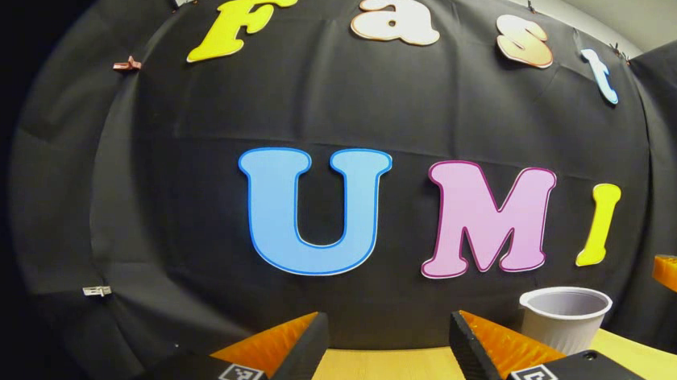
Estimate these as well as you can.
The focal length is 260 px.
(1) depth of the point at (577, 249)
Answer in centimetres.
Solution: 47.7 cm
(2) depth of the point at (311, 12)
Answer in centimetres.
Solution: 55.5 cm
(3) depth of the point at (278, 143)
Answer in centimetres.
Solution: 52.1 cm
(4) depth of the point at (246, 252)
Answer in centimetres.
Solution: 52.8 cm
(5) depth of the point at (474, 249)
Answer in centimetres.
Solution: 50.4 cm
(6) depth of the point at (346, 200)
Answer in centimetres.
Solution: 51.5 cm
